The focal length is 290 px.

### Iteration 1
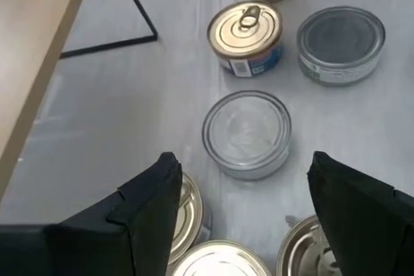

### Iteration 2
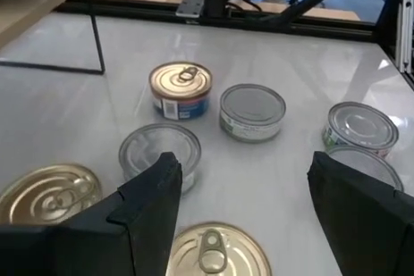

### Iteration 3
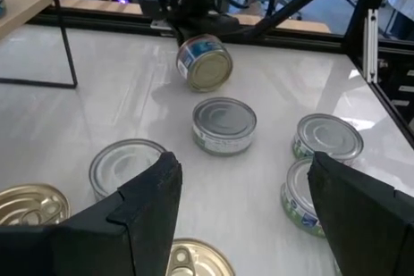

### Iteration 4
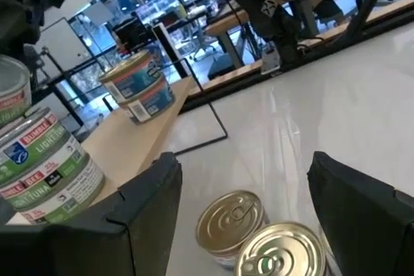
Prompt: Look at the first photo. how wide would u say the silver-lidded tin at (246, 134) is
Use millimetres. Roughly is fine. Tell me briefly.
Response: Around 82 millimetres across.

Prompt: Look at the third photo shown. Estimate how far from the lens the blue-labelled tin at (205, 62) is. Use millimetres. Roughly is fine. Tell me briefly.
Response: It's 434 millimetres away.

